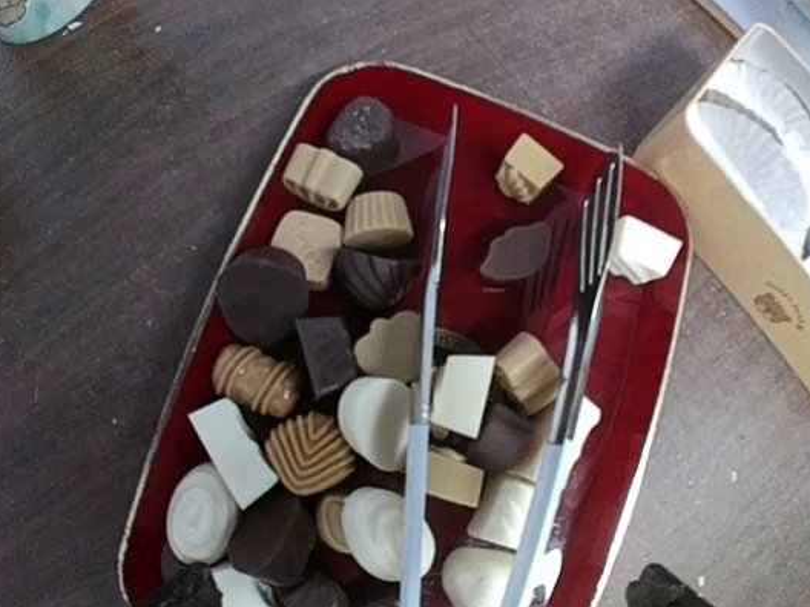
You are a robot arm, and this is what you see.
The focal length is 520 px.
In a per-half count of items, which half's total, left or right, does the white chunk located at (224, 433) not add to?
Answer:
Right.
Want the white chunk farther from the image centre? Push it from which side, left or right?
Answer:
Right.
